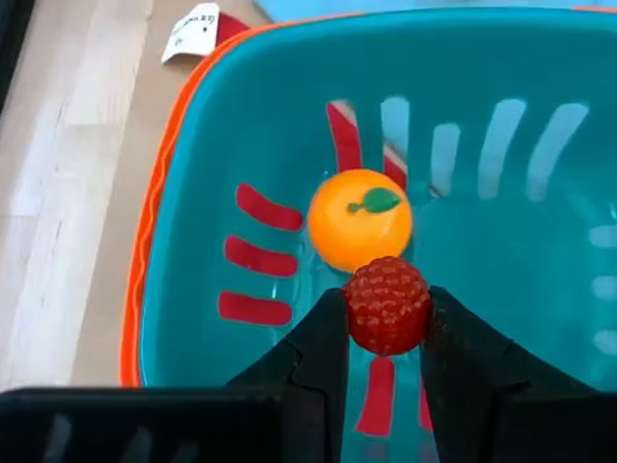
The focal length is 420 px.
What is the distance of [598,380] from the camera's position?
0.187 m

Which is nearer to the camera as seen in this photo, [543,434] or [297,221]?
[543,434]

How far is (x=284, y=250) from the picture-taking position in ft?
0.781

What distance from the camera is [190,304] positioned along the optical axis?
17.1cm

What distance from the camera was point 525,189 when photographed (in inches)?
8.67

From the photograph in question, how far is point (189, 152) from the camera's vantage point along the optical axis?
170 millimetres

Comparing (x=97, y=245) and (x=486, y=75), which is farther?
(x=97, y=245)

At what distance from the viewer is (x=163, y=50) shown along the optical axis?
30.6cm

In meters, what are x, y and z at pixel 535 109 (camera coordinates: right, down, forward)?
(0.101, -0.054, 0.177)

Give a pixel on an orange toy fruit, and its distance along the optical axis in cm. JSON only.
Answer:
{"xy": [359, 219], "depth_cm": 18.9}

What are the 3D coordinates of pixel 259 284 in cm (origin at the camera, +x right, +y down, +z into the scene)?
(-2.6, 2.8, 22.2)

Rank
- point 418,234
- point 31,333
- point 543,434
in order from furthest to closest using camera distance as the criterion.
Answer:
1. point 31,333
2. point 418,234
3. point 543,434

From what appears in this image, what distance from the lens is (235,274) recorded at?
205mm

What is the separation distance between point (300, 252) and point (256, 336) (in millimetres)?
54

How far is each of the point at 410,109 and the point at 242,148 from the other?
8.1cm

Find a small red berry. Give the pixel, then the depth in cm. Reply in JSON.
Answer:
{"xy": [384, 305], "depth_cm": 9.4}

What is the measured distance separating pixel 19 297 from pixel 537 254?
12.15 inches

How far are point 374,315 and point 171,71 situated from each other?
0.267 meters

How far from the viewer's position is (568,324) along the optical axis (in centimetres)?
19.9
